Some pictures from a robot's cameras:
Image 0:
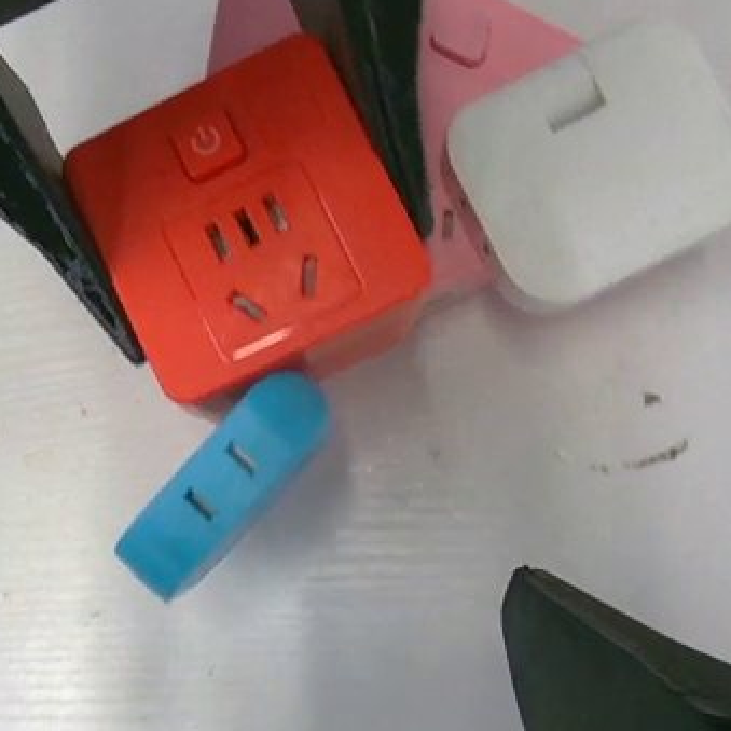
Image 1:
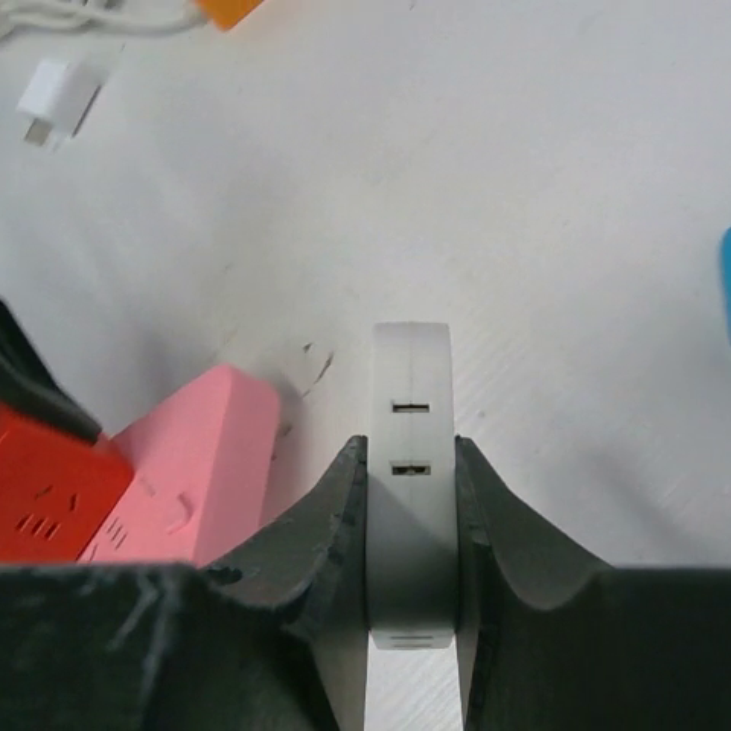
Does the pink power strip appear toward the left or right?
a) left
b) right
a
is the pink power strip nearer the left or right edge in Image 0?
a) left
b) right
b
